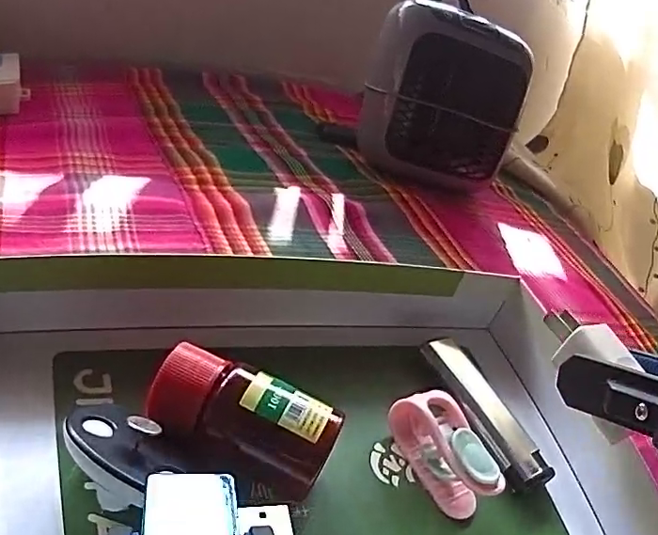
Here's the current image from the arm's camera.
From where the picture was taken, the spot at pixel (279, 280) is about 22.6cm away.
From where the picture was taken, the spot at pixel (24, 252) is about 23.2cm away.
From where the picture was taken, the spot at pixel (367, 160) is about 43.1cm away.
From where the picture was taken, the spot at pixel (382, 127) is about 40.7cm away.
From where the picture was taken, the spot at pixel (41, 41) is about 44.0cm away.
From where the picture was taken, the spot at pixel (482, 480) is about 18.2cm away.
